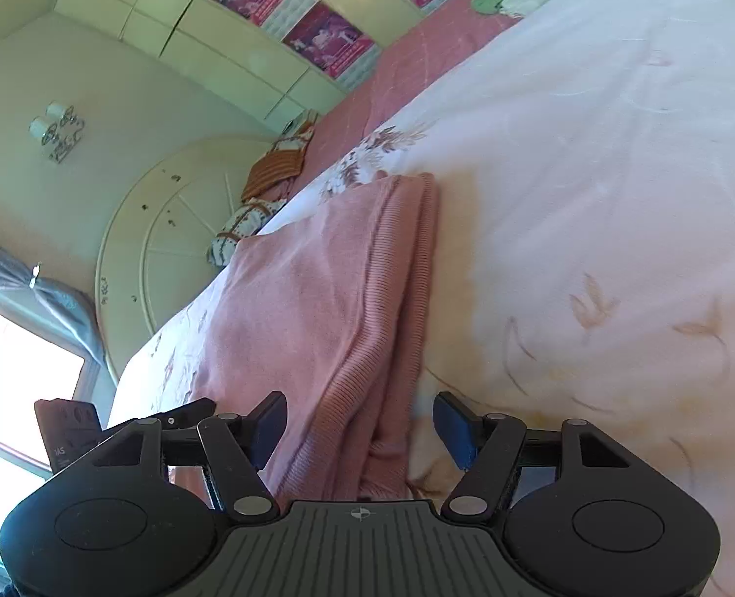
Pixel (77, 340) appears at a camera distance of 1.13 meters.
The 3D distance between pixel (93, 432) and pixel (127, 403) comes to 0.71 meters.
Relative to the camera, pixel (78, 176) sits at a depth of 1.28 meters.
The real-world distance between pixel (427, 172) and pixel (353, 137) is approximately 1.21 meters.
Measured point to point, pixel (77, 340) and pixel (78, 176) are 0.81 meters apart.
Of pixel (481, 393) and pixel (427, 172), the one in front from the camera's view is pixel (481, 393).
The depth of pixel (353, 137) is 1.29 meters.
The front-to-back separation from pixel (93, 432) back to pixel (127, 403) is 0.56 meters.
